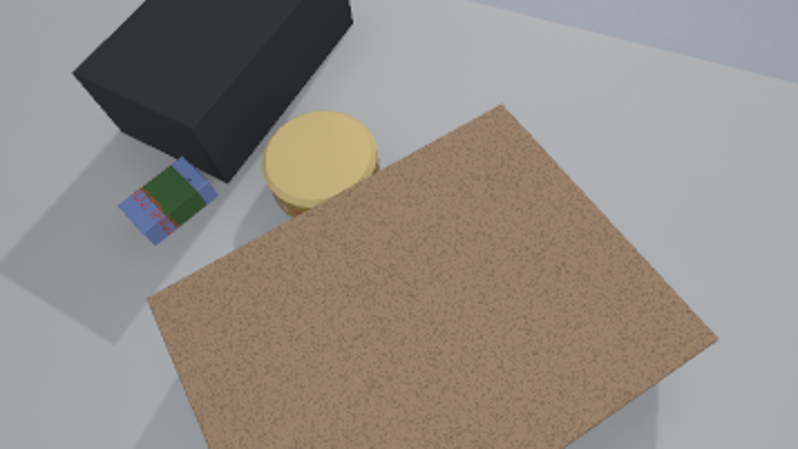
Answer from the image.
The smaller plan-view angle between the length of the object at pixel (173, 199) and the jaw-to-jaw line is 47°.
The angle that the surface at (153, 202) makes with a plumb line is 90°.
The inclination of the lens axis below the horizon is 62°.
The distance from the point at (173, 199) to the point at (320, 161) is 11.3 cm.
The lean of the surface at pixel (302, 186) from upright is 89°.
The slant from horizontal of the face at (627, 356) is 0°.
